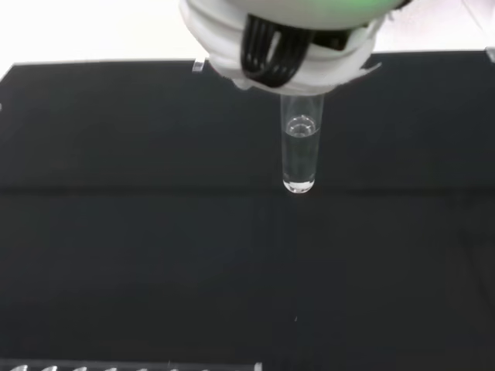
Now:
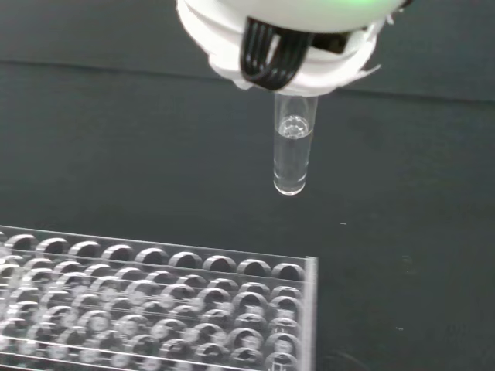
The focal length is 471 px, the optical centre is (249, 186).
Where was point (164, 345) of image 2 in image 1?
out of view
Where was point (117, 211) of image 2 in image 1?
[81, 329]
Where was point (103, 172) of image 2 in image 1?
[67, 290]
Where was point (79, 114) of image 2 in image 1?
[45, 233]
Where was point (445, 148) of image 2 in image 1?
[384, 235]
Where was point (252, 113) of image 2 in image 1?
[208, 216]
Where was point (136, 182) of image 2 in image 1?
[99, 296]
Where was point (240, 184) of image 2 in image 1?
[198, 289]
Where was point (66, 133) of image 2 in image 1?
[32, 253]
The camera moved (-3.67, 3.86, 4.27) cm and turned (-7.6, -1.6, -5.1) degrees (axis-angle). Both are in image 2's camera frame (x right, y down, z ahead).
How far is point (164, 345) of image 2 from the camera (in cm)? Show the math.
In image 1: out of view, so can't triangulate
Depth by eye ≈ 35.7 cm
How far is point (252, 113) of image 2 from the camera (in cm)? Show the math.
In image 1: (208, 216)
Lens distortion: small
Without the rotation = (208, 216) rotated by (7.6, 1.6, 5.1) degrees = (221, 150)
Disparity in y = 150 - 113 = 37 px
Pixels from centre = 150 - 186 = -36 px
Depth = (focal length · move down - pixels from centre · move ahead) / disparity = (471 · 3.86 - (-36) · 4.27) / 37 = (1818.06 - (-153.72)) / 37 = 1971.78 / 37 = 53.3 cm
